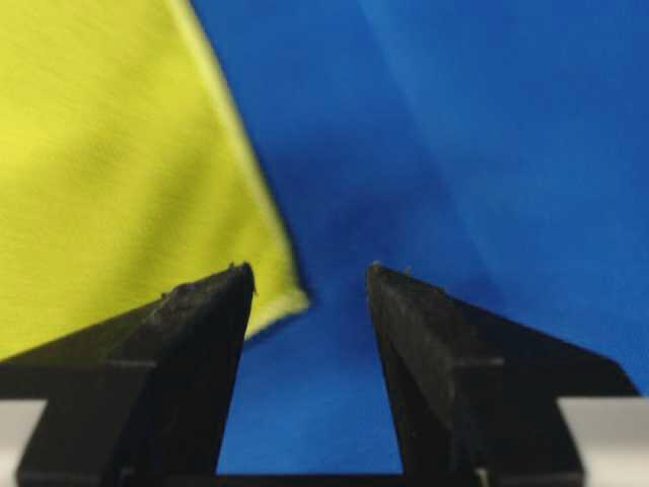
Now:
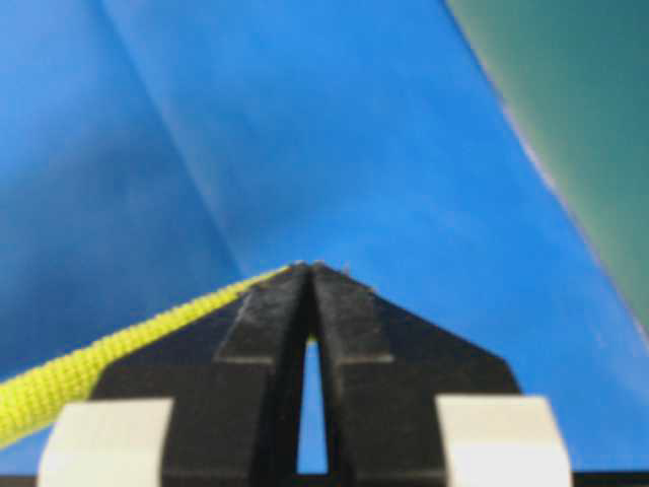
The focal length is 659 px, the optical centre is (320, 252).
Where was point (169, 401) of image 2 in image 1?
on the gripper
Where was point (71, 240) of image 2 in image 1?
out of view
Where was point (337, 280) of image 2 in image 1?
on the gripper
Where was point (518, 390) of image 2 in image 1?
on the gripper
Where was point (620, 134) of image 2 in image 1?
out of view
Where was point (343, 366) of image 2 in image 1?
on the gripper
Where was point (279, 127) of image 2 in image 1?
out of view
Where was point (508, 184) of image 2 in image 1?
out of view
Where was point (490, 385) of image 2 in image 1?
on the gripper
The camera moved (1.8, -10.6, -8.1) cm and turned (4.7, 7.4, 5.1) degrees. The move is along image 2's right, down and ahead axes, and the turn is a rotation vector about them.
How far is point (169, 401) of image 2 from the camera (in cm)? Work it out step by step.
Match in image 1: it moves with the camera, so can't triangulate
Estimated depth ≈ 7.8 cm
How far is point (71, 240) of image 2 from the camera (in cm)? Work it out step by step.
Match in image 1: out of view, so can't triangulate
Estimated depth ≈ 32.1 cm
